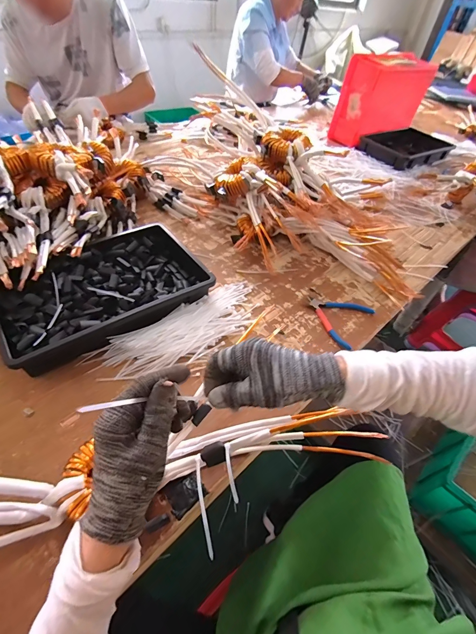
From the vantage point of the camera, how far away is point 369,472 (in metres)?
0.582

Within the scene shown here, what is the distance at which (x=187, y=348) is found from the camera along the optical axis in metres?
0.543

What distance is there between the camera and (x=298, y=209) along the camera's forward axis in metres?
0.697

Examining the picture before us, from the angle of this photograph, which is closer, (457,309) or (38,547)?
(38,547)

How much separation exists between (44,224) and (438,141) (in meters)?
1.670

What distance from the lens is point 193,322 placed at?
57.4 cm

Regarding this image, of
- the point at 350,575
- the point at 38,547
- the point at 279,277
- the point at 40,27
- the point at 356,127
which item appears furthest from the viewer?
the point at 356,127

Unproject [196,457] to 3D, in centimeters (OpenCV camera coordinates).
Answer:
(-5.0, 17.1, 37.2)

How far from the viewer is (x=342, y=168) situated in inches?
46.15

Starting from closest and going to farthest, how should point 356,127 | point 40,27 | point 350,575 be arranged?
point 350,575
point 40,27
point 356,127

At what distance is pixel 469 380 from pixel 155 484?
11.63 inches

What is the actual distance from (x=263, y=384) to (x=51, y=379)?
0.396m

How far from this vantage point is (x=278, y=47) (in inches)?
63.60

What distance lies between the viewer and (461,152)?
136.9 centimetres

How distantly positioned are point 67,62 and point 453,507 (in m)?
1.907

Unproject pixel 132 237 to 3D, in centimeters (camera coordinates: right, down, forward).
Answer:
(-23.9, -17.9, 69.0)

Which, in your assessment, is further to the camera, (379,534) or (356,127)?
(356,127)

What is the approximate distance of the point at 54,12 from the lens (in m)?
1.002

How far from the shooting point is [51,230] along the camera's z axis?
63.8 cm

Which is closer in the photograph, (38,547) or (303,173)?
(38,547)

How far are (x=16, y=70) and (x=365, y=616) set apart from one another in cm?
181.4

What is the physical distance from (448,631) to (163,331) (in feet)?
1.973

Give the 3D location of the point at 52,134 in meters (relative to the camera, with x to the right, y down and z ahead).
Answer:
(-0.437, -0.430, 0.719)
